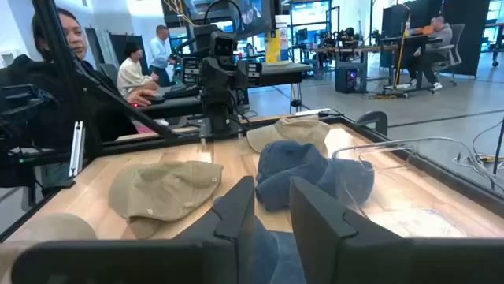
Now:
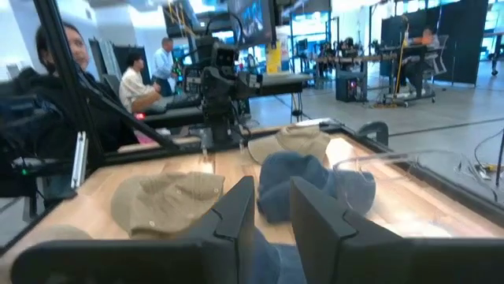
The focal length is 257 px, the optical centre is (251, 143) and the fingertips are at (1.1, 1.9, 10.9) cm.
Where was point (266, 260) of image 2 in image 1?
[264, 247]
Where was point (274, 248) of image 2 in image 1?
[272, 236]
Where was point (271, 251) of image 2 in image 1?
[269, 238]
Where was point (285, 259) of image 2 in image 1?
[283, 246]
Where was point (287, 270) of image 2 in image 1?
[285, 257]
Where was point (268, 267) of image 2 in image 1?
[266, 255]
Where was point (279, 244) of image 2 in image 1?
[277, 232]
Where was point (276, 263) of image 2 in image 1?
[274, 251]
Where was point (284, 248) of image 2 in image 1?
[282, 235]
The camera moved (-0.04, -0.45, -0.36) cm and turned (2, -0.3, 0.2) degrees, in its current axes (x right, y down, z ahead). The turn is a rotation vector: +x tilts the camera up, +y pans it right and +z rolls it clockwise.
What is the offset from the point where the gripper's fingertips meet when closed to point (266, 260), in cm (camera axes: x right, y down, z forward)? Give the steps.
Match in image 1: (264, 247)
Lens distortion: small
With the camera's turn undone = (264, 247) rotated by (-2, 0.3, -0.2) degrees = (266, 258)
Disparity in y = 258 − 260 = -2 px, too small to triangulate
Estimated depth ≈ 26.9 cm
Right of the camera ≈ 1.6 cm
Down from the camera ≈ 12.4 cm
From the fingertips = (right, down, depth) − fingertips = (1.6, 12.4, 26.9) − (1.1, 1.9, 10.9) = (0.5, 10.5, 16.0) cm
Is that point where the fingertips would close? no
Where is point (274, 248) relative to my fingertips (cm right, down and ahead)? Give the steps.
Match in image 1: (272, 236)
Lens distortion: small
With the camera's turn undone = (272, 236) rotated by (-2, 0.3, -0.2) degrees = (274, 246)
Disparity in y = 246 − 248 = -2 px, too small to triangulate
Estimated depth ≈ 29.3 cm
Right of the camera ≈ 2.7 cm
Down from the camera ≈ 12.1 cm
From the fingertips = (right, down, depth) − fingertips = (2.7, 12.1, 29.3) − (1.1, 1.9, 10.9) = (1.6, 10.2, 18.4) cm
Is that point where the fingertips would close? no
